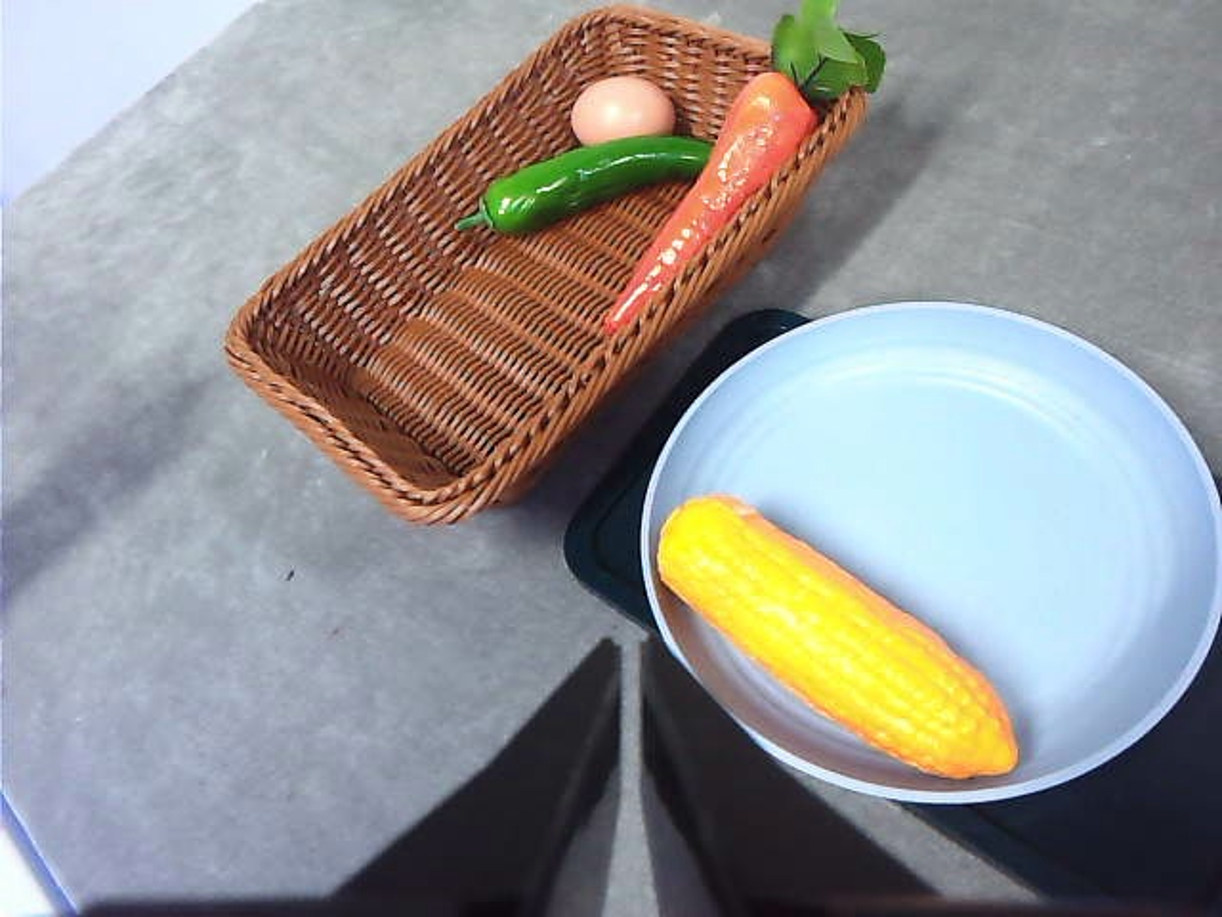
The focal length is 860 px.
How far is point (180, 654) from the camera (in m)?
0.399
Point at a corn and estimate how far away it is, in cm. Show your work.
Location: (833, 635)
Endpoints: (665, 527), (1015, 767)
Size in pixels = sqrt((1015 - 665)**2 + (767 - 527)**2) = 424 px
True size ~ 13.5 cm
Distance = focal length * true size / size in pixels = 860 * 13.5 / 424 = 27.4 cm
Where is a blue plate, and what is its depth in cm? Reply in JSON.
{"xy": [1070, 478], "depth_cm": 32.7}
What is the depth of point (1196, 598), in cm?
27.4
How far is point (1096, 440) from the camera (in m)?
0.328
